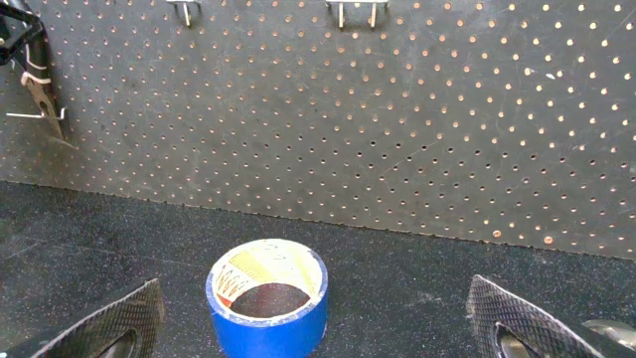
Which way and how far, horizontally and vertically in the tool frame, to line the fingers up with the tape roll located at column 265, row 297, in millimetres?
left 49 and down 158

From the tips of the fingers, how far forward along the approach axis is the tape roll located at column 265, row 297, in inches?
5.4

